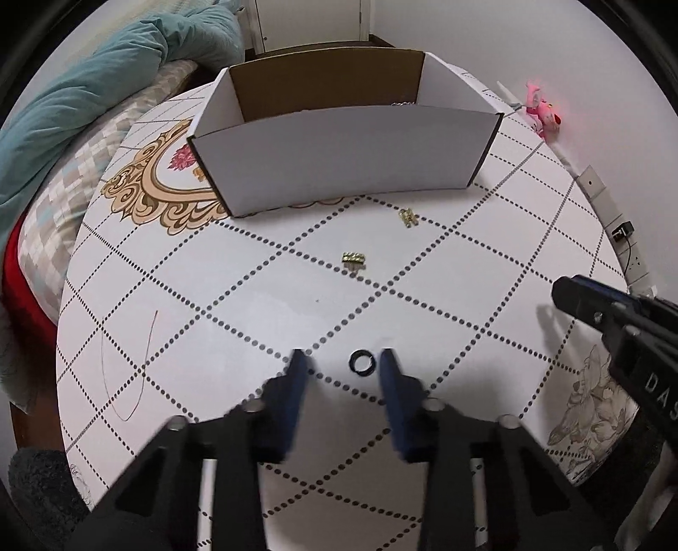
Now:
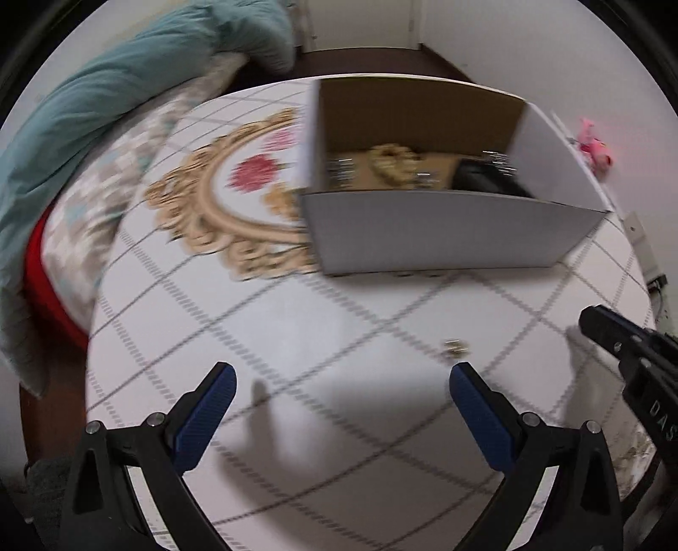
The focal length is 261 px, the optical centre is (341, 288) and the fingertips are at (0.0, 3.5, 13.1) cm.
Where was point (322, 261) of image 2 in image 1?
[226, 204]
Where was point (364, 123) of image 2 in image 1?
[274, 96]
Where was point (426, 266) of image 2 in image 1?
[324, 196]
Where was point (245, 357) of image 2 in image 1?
[170, 296]
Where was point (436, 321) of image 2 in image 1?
[333, 239]
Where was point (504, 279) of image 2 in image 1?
[411, 201]
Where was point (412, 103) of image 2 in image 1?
[316, 72]
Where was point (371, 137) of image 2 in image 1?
[284, 107]
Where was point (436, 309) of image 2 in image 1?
[333, 229]
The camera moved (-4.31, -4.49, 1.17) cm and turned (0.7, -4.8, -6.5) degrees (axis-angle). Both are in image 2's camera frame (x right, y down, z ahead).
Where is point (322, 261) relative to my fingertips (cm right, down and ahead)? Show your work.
In image 1: (226, 204)
Lens distortion: too large to triangulate
Depth by eye ≈ 14.0 cm
Right of the camera = (x − centre x) × depth ÷ focal length = (322 − 341) × 14.0 ÷ 261 = -1.0 cm
Down from the camera = (y − centre y) × depth ÷ focal length = (261 − 288) × 14.0 ÷ 261 = -1.4 cm
From the fingertips = (right, down, depth) − fingertips = (-1.0, -1.4, 14.0) − (0.0, 3.5, 13.1) = (-1.0, -4.9, 0.9) cm
Between the fingers? no
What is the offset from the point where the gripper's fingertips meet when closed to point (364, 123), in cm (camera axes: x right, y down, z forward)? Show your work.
In image 1: (274, 96)
Lens distortion: too large to triangulate
Depth by eye ≈ 17.2 cm
Right of the camera ≈ 1.8 cm
Down from the camera ≈ -12.7 cm
From the fingertips = (right, down, depth) − fingertips = (1.8, -12.7, 17.2) − (0.0, 3.5, 13.1) = (1.8, -16.2, 4.1) cm
Between the fingers? no
